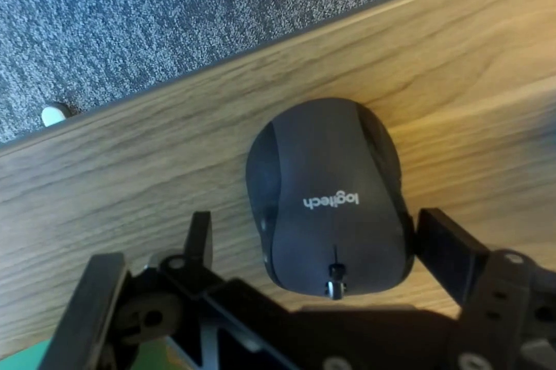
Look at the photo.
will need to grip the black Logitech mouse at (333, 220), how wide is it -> roughly 6.2 centimetres
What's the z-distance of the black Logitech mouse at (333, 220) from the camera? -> Around 14.6 centimetres.
